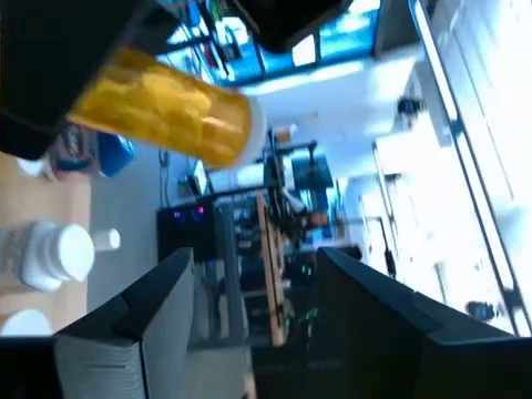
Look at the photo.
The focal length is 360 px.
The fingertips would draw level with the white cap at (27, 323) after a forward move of 8.8 cm.
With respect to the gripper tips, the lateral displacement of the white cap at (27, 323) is 13.8 cm to the left.
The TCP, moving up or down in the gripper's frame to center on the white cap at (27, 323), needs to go 9.8 cm down.
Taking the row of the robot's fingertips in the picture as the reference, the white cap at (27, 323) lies below it.
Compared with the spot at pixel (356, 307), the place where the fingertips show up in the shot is higher.
